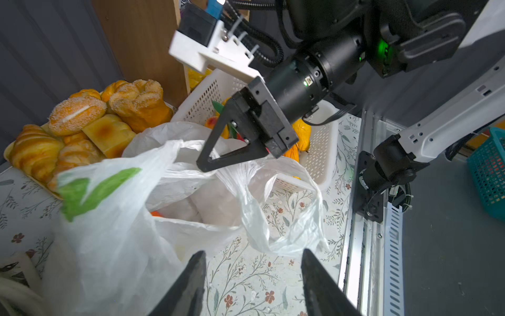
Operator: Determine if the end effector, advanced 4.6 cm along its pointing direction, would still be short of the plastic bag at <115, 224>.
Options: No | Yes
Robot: No
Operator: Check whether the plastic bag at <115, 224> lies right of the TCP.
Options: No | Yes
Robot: No
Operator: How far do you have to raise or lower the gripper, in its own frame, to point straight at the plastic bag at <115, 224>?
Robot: 0.6 cm up
